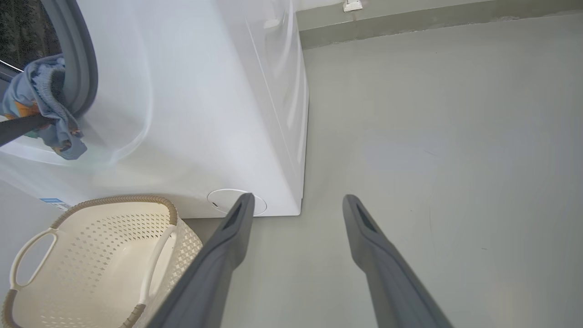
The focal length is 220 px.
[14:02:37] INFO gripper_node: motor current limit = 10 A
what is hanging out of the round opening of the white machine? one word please cloth
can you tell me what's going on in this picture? a gripper is in front of a white front-loading washer or dryer with a bluish cloth hanging in its round opening and a cream basket on the floor nearby.
How far into the scene is the spot at pixel x=218, y=67, counting from the camera? Roughly is fine. Use a full sentence. Relative to the camera, the spot at pixel x=218, y=67 sits at a depth of 194mm.
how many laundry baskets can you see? there is one laundry basket.
Is it the spot at pixel x=210, y=107 or the skirting strip near x=409, y=23 that's closer to the camera? Use a full sentence. Of the two, the spot at pixel x=210, y=107 and the skirting strip near x=409, y=23, the one nearest the camera is the spot at pixel x=210, y=107.
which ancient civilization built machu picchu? the inca
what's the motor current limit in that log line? the motor current limit is 10 A.
Give an estimate of the distance between the spot at pixel x=270, y=186 and the skirting strip near x=409, y=23. Roughly is fine. Use a full sentence. Going straight from the spot at pixel x=270, y=186 to the skirting strip near x=409, y=23 covers 751mm.
